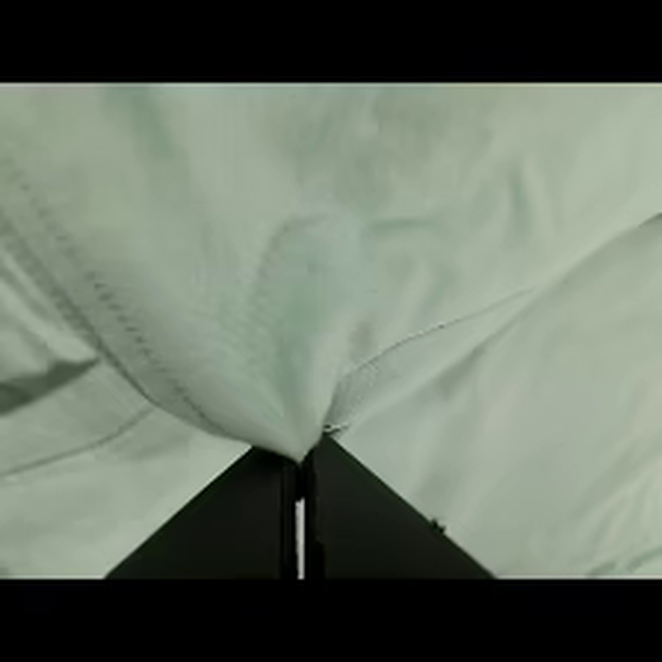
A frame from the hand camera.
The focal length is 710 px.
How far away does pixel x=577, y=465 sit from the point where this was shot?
The photo places pixel x=577, y=465 at a depth of 32.0 cm.
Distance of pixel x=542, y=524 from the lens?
The distance between the lens and pixel x=542, y=524 is 32.8 cm.
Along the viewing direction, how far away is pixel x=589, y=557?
Pixel x=589, y=557 appears at a camera distance of 34.7 cm.
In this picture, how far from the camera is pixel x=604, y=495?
In camera coordinates, pixel x=604, y=495 has a depth of 33.4 cm.
